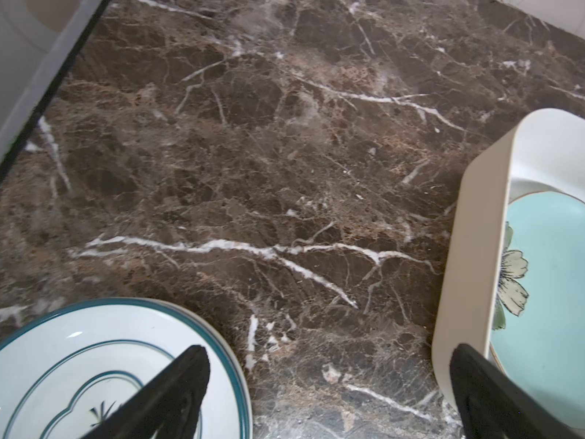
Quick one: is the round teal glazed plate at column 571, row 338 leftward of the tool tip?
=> No.
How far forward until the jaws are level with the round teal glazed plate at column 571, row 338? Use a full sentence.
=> Along the gripper's pointing direction, the round teal glazed plate at column 571, row 338 lies ahead of the fingertips by 10.7 cm.
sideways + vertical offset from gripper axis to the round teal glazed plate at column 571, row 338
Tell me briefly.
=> Move the gripper 24.5 cm right and 12.3 cm down.
